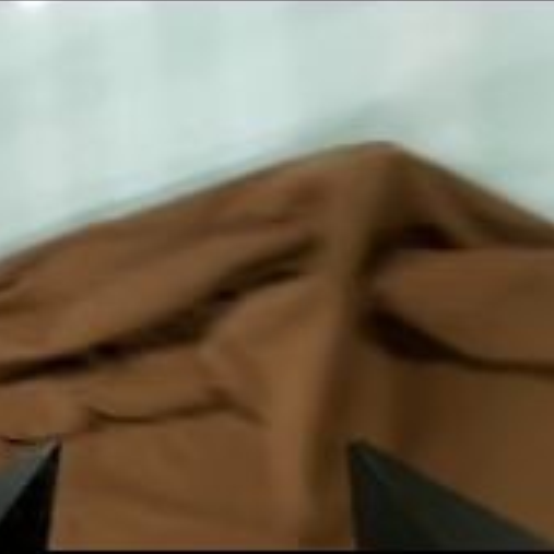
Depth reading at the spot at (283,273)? roughly 334 millimeters
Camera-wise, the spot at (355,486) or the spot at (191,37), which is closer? the spot at (355,486)
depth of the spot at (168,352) roughly 368 millimeters
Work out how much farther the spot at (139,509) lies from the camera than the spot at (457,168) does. roughly 84 millimeters
